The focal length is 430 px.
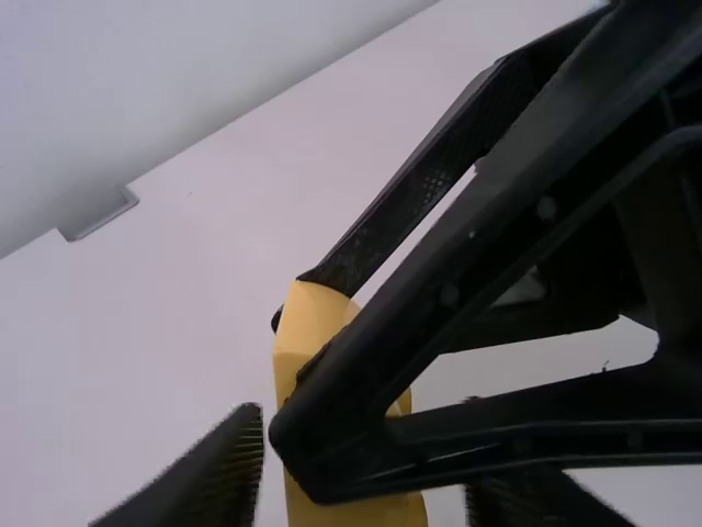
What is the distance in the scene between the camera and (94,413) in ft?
0.859

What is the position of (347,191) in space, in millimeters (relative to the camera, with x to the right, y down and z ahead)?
(-11, -64, 364)

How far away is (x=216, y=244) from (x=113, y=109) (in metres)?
0.157

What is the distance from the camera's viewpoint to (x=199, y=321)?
297mm

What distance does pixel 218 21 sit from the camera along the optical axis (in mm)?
390

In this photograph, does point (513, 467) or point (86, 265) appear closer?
point (513, 467)

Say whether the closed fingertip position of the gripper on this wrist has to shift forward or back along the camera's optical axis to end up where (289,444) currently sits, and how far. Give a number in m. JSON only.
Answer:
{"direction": "back", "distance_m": 0.030}

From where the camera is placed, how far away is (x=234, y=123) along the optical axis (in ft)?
1.425

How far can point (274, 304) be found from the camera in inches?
11.85

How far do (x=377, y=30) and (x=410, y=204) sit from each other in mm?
537

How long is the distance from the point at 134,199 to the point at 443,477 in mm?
385

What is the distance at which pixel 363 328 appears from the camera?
2.44 inches

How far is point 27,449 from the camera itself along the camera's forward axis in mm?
251

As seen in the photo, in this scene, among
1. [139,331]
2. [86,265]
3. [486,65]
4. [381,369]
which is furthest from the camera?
[486,65]

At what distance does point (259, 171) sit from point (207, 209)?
58 millimetres

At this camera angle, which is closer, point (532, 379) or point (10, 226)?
point (532, 379)

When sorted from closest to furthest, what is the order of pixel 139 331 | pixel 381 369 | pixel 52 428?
pixel 381 369 < pixel 52 428 < pixel 139 331

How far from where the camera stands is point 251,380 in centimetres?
26.9

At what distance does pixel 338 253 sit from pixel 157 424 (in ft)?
0.733

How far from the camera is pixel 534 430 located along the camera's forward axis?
6.4cm

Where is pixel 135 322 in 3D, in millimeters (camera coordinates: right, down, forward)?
(-158, 38, 300)

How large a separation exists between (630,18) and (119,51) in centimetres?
40.1

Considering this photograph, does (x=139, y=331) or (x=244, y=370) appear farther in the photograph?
(x=139, y=331)

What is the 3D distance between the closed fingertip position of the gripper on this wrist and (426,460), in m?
0.030

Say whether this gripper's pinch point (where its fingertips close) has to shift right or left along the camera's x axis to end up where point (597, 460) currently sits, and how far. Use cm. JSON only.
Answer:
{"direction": "right", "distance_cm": 3.5}

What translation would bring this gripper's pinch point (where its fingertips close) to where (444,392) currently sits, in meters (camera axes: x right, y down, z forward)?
(0.050, 0.040, 0.162)

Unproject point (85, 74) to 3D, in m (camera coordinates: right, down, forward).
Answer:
(-0.219, -0.154, 0.337)
